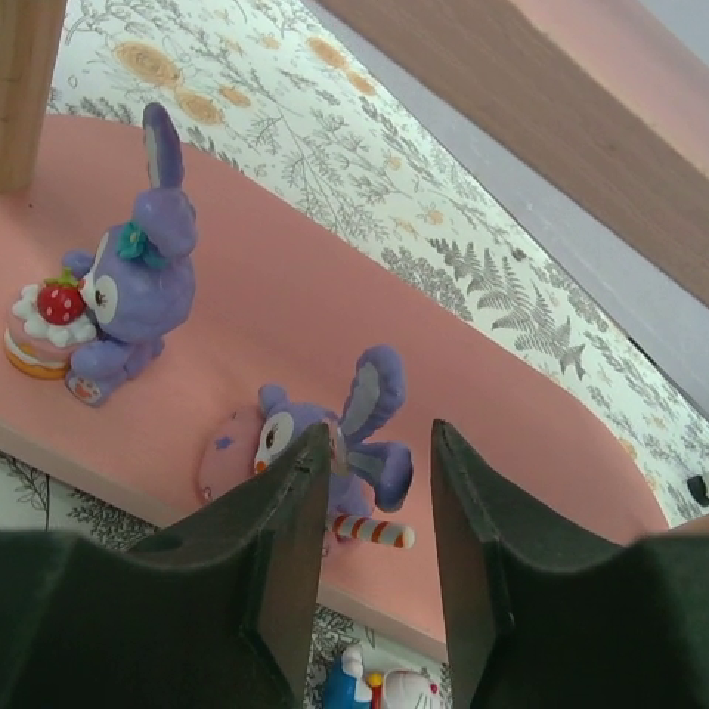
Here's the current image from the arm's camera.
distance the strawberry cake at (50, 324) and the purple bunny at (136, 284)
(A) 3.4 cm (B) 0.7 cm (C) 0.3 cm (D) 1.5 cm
A
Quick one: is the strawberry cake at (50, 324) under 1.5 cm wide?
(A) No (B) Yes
A
